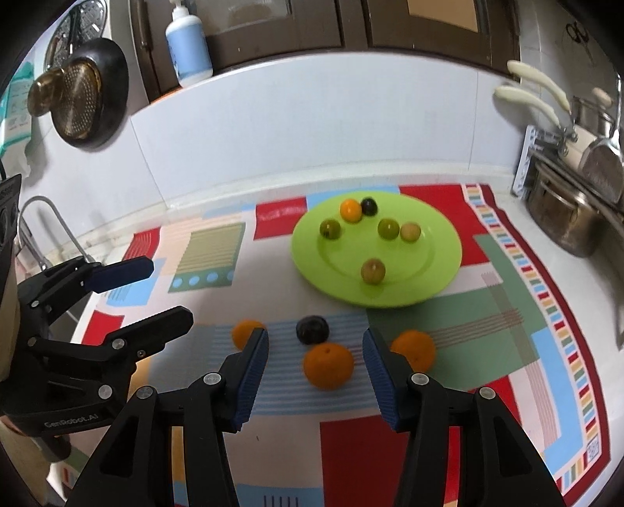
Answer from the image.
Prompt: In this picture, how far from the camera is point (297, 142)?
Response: Roughly 33.8 centimetres

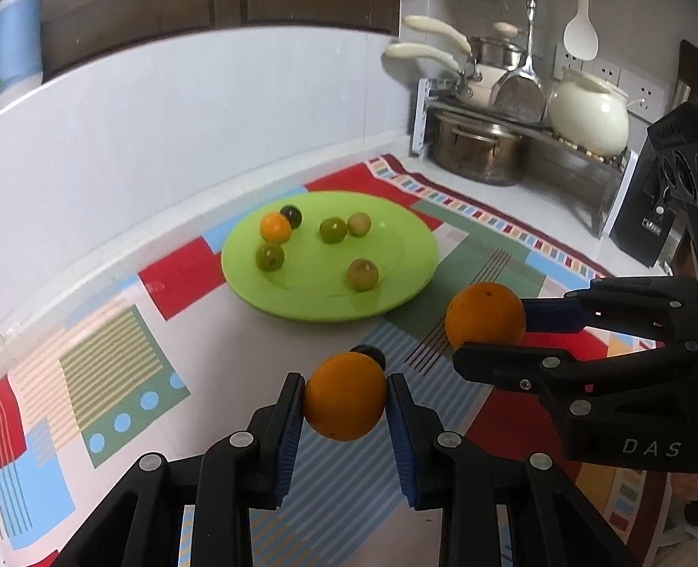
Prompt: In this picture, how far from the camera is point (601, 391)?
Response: Roughly 7.4 centimetres

